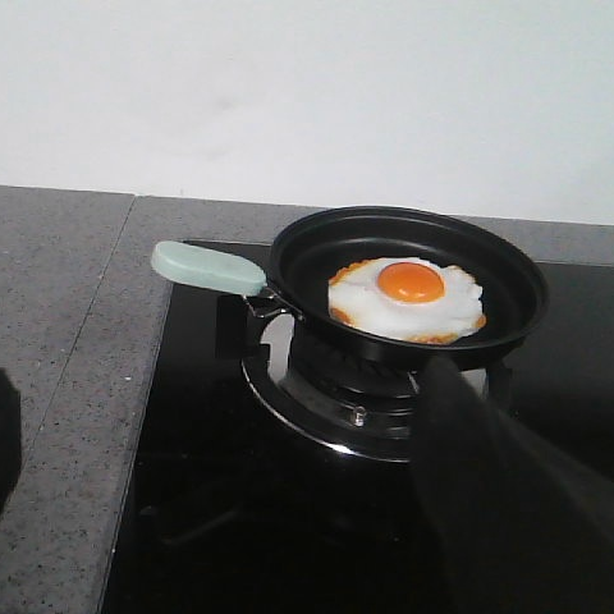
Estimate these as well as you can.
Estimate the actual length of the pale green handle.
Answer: 62 mm
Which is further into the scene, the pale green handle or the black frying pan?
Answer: The black frying pan
